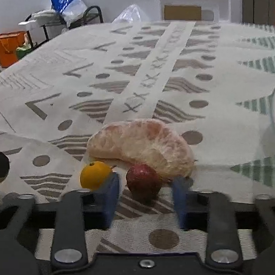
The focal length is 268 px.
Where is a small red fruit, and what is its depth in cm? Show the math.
Position in the image: (143, 182)
Endpoints: (126, 172), (158, 193)
Size in the image = sqrt((158 - 126)^2 + (193 - 172)^2) = 38 px
Real size: about 2.5 cm
Distance = focal length * real size / size in the image = 268 * 2.5 / 38 = 17.6 cm
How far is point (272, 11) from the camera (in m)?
1.400
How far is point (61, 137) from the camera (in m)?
0.242
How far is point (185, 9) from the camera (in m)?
1.575
